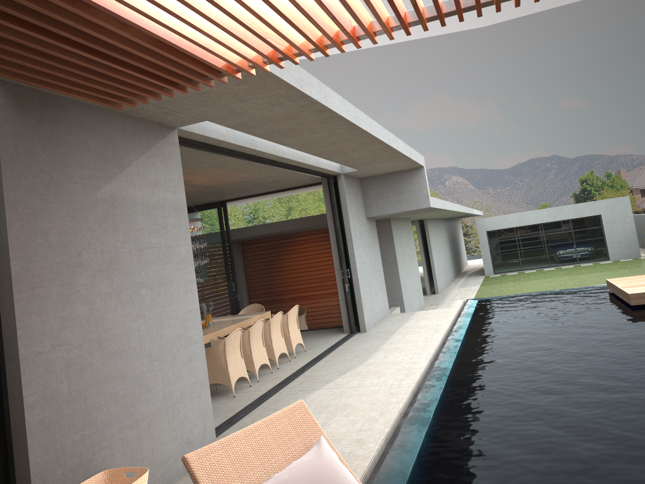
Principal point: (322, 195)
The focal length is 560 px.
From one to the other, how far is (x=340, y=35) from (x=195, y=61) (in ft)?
3.13

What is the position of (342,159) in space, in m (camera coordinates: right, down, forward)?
(0.35, -0.62, 9.62)

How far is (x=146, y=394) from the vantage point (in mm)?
4668

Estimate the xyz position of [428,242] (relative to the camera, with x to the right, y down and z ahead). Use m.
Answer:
(4.20, 1.86, 22.01)

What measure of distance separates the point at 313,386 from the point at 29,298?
4.56m

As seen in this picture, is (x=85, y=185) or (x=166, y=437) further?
(x=166, y=437)

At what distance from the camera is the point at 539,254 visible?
2638cm

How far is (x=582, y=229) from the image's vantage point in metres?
25.8

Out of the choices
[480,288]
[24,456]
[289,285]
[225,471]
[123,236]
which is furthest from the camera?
[480,288]

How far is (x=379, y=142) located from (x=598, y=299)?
599 cm

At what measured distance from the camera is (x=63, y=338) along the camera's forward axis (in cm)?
395

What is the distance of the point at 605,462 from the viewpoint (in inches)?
158

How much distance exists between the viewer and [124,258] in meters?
4.70

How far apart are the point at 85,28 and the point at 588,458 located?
440 cm

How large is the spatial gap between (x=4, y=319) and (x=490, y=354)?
6.26m

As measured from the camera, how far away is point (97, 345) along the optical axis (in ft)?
13.9

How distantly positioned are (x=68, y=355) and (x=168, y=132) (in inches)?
97.5

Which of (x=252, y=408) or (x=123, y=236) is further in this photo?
(x=252, y=408)

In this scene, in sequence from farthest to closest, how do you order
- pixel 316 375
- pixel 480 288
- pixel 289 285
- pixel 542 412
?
pixel 480 288
pixel 289 285
pixel 316 375
pixel 542 412

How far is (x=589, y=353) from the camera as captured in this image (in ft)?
23.1

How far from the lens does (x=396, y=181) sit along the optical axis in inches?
497

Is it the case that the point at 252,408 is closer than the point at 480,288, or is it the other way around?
the point at 252,408

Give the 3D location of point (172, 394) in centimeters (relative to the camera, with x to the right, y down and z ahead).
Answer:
(-135, 179, 499)
